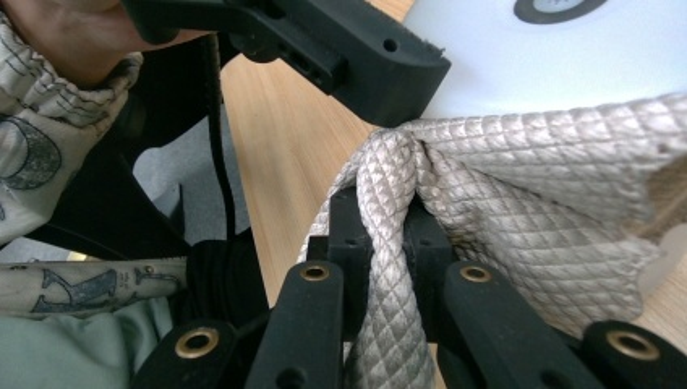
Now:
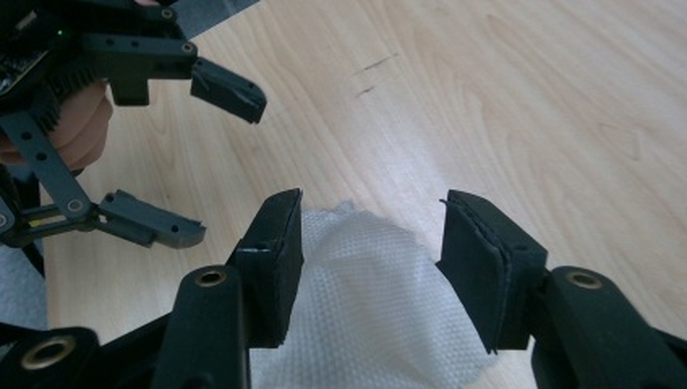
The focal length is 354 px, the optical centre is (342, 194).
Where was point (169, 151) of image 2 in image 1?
hidden
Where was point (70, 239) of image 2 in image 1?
[250, 119]
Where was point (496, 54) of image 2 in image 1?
out of view
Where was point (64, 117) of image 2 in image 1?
out of view
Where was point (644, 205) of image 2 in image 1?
out of view
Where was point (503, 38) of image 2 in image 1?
out of view
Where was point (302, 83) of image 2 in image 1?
out of view
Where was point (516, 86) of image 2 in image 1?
out of view
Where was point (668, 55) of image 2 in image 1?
out of view
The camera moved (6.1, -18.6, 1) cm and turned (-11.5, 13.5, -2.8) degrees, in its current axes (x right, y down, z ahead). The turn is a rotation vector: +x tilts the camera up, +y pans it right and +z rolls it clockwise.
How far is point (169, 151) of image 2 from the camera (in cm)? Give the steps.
Same point in image 1: hidden, so can't triangulate
Depth by eye ≈ 30.5 cm
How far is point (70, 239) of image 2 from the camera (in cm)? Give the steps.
Same point in image 1: (250, 119)
Lens distortion: small
With the camera's turn undone = (250, 119) rotated by (11.5, -13.5, 2.8) degrees = (149, 20)
Parallax in y = 20 − 239 = -219 px
Pixels from centre = 20 − 194 = -174 px
Depth = (focal length × move down − pixels from centre × move ahead) ÷ parallax = (354 × (-18.6) − (-174) × 1) ÷ (-219) = (-6584.4 − (-174)) ÷ (-219) = -6410.4 ÷ (-219) = 29.3 cm
